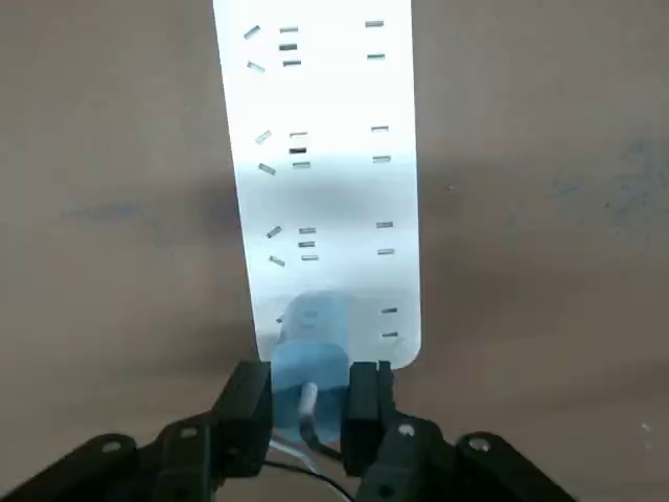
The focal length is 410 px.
How far off is the power strip located at (331, 187) from the charger located at (310, 351)?
=> 7.6 centimetres
Looking at this photo, is the power strip located at (331, 187) or the spot at (622, 478) farther from where the picture was taken?
=> the spot at (622, 478)
Find the distance between the spot at (237, 49) and the camera.
=> 16.5 centimetres
How far apart, point to point, are the spot at (54, 186) and the spot at (237, 49)?
=> 11.4 centimetres
How far is the charger located at (310, 351) from where the picture was taken?
=> 13.3 centimetres
